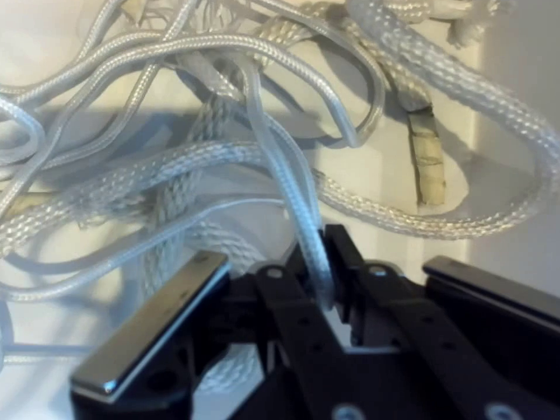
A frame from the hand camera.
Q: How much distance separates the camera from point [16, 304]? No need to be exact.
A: Approximately 22 cm.
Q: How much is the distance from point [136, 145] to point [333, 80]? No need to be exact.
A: Approximately 12 cm.
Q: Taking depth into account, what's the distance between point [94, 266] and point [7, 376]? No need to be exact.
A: Approximately 8 cm.
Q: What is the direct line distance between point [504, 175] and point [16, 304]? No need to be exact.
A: Approximately 30 cm.
